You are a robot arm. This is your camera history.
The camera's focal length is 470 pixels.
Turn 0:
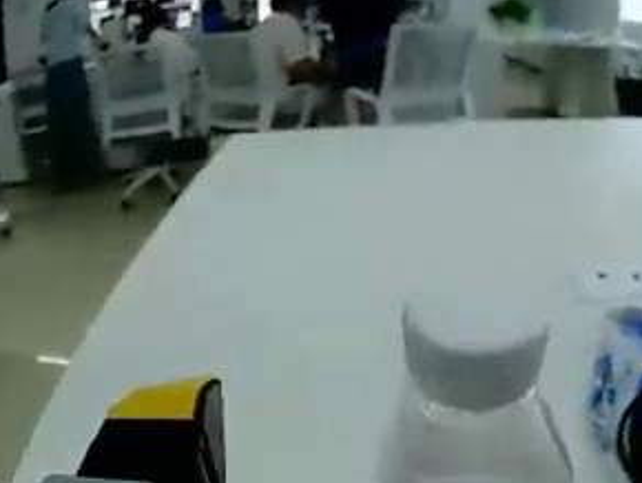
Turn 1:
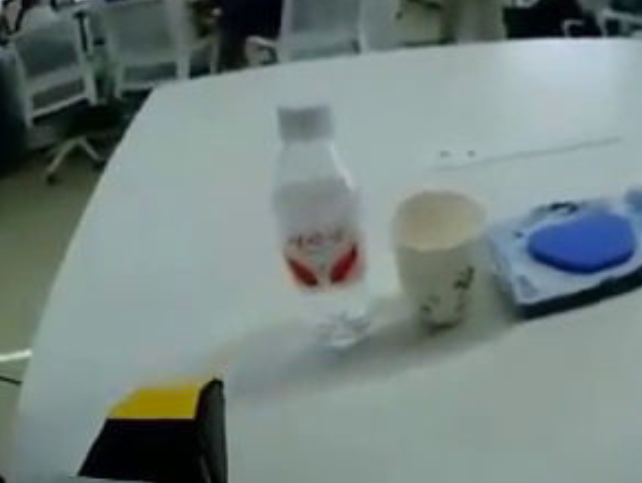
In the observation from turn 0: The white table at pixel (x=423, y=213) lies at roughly 54 cm from the camera.
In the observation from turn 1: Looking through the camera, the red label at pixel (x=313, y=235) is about 28 cm away.
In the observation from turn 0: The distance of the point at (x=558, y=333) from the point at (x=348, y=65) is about 221 cm.
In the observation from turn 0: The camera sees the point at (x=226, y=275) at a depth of 46 cm.
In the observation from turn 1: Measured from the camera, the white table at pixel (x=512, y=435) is 25 cm away.
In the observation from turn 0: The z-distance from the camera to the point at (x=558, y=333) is 32 cm.
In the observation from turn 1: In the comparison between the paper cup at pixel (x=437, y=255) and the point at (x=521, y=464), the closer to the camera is the point at (x=521, y=464).
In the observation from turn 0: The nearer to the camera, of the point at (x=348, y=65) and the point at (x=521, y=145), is the point at (x=521, y=145).
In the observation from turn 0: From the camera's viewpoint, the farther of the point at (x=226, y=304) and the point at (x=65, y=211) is the point at (x=65, y=211).
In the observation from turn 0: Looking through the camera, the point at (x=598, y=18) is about 375 cm away.
